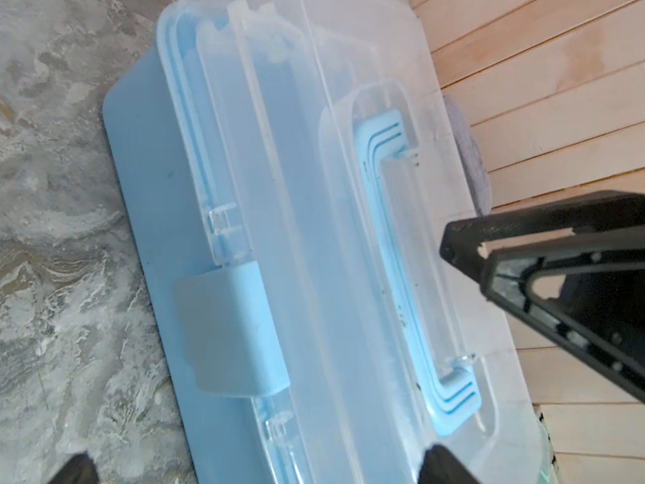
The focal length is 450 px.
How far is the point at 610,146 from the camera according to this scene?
2.086ft

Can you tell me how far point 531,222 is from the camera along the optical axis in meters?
0.201

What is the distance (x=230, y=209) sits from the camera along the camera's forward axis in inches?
6.80

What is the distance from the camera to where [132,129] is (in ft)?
0.662

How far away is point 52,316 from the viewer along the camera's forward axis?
0.186 m

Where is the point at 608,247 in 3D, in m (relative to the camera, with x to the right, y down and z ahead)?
(0.089, 0.001, 0.158)

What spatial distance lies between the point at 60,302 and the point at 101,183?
0.195 ft

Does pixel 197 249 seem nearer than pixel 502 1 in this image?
Yes

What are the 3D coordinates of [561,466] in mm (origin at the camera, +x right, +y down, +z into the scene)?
(345, 308, 738)

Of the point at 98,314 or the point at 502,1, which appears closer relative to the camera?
the point at 98,314

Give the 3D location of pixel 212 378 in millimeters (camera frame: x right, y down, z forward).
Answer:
(-48, 54, 188)

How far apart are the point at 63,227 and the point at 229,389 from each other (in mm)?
105

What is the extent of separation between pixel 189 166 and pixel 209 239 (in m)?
0.029

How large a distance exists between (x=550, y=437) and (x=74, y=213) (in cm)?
75.6

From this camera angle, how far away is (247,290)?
17.0 cm

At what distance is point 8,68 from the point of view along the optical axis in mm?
187

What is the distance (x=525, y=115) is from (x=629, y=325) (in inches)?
22.12

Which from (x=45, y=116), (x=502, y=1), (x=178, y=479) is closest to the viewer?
(x=45, y=116)

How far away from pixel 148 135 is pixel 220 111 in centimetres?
4.8

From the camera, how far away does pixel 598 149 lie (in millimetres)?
642

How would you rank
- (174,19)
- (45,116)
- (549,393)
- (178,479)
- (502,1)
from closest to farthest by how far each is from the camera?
1. (174,19)
2. (45,116)
3. (178,479)
4. (502,1)
5. (549,393)

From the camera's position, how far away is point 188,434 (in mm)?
223

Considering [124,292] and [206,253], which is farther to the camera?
[124,292]
